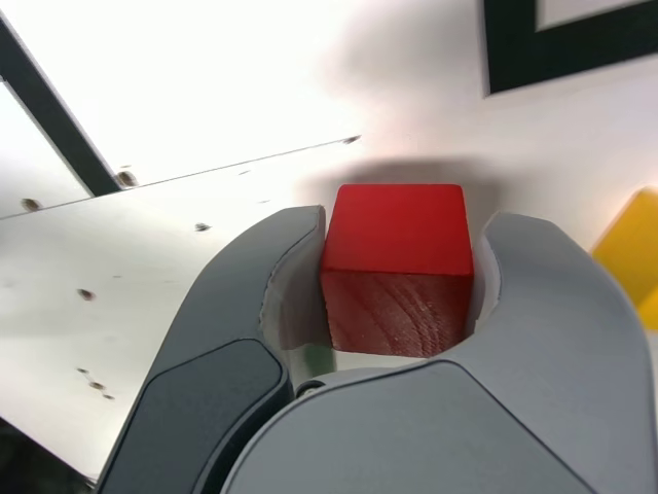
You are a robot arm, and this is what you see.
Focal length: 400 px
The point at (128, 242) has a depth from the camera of 8.6 in.
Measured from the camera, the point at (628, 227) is 6.3 in away.
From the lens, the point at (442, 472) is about 1.9 in away.
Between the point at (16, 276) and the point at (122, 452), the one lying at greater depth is the point at (16, 276).
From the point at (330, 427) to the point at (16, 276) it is 11.0 in.
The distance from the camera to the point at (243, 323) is 3.2 in.
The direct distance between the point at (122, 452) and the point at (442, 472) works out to 1.9 in.
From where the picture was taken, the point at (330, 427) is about 2.2 in away.
